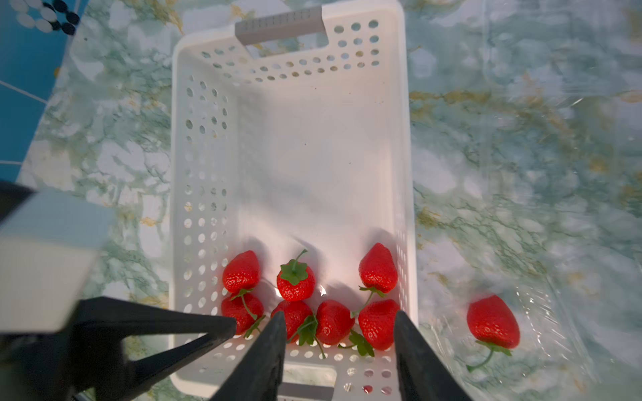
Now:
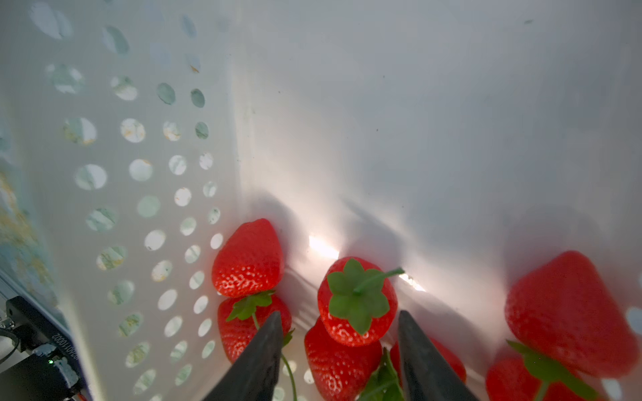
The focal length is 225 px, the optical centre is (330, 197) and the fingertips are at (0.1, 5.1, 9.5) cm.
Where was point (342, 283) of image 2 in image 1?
[287, 268]
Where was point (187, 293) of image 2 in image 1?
[209, 286]
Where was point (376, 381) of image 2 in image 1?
[307, 321]
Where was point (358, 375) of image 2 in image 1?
[296, 319]
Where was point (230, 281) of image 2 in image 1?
[232, 280]
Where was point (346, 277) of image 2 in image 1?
[288, 267]
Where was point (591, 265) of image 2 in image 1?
[383, 247]
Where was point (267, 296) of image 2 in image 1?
[250, 291]
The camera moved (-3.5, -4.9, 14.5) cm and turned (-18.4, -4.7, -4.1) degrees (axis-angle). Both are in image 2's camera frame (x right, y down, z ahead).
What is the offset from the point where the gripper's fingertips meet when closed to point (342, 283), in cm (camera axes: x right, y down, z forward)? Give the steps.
In image 1: (287, 268)
Lens distortion: small
Corrected for the turn = (287, 268) rotated by (18.4, 4.7, 4.1) degrees = (305, 191)
Shift in y = 191 - 283 = -92 px
Pixels from centre = 191 - 197 = -6 px
Depth = (focal length * move down - pixels from centre * move ahead) / shift = (225 * (-4.9) - (-6) * 14.5) / (-92) = (-1102.5 - (-87)) / (-92) = -1015.5 / (-92) = 11.0 cm
Right of the camera: about 0.6 cm
Down from the camera: about 3.9 cm
From the fingertips = (right, down, depth) - fingertips = (0.6, 3.9, 11.0) - (0.1, 5.1, 9.5) = (0.5, -1.2, 1.5) cm
Would closing now pinch that exact spot? no
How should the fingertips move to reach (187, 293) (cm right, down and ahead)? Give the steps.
In image 1: (209, 286)
Lens distortion: small
Corrected for the turn = (209, 286) rotated by (18.4, 4.7, 4.1) degrees = (236, 201)
Shift in y = 201 - 293 = -92 px
Pixels from centre = 201 - 197 = 4 px
Depth = (focal length * move down - pixels from centre * move ahead) / shift = (225 * (-4.9) - 4 * 14.5) / (-92) = (-1102.5 - 58) / (-92) = -1160.5 / (-92) = 12.6 cm
Right of the camera: about -8.1 cm
Down from the camera: about 5.1 cm
From the fingertips = (right, down, depth) - fingertips = (-8.1, 5.1, 12.6) - (0.1, 5.1, 9.5) = (-8.2, 0.0, 3.1) cm
Would closing now pinch that exact spot? no
